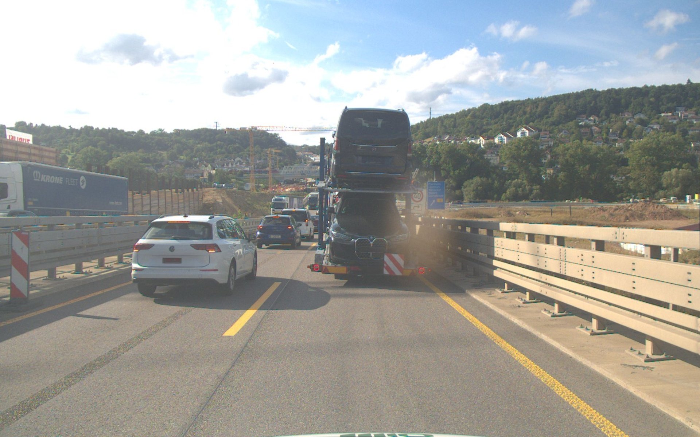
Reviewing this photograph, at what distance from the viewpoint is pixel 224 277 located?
10.4m

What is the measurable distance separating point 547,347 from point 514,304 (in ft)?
9.76

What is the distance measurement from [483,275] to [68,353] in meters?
9.81

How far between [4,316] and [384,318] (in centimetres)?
565

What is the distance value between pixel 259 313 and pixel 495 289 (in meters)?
5.05

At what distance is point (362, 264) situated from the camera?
1404 cm

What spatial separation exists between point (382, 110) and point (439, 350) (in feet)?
24.0

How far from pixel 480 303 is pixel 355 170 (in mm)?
4233

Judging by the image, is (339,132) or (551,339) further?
(339,132)

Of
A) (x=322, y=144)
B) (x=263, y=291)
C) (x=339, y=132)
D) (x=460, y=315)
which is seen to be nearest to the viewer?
(x=460, y=315)

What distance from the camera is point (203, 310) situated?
31.2 feet

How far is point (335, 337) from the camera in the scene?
24.3ft

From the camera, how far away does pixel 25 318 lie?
878 cm

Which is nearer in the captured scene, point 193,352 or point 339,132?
point 193,352

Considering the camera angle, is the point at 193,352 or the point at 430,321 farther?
the point at 430,321

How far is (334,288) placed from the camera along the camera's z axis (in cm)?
1230

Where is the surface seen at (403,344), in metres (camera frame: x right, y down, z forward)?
(0.57, 1.47, 7.00)

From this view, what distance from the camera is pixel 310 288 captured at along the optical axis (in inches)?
481

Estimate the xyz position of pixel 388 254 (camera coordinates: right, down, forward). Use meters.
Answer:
(0.69, 0.80, 12.36)

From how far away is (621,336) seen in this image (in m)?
7.17

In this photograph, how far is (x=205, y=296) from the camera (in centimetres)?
1083

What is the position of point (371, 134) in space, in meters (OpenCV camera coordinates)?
(0.34, -1.68, 12.95)

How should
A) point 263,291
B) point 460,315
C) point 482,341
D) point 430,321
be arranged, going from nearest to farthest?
point 482,341 < point 430,321 < point 460,315 < point 263,291
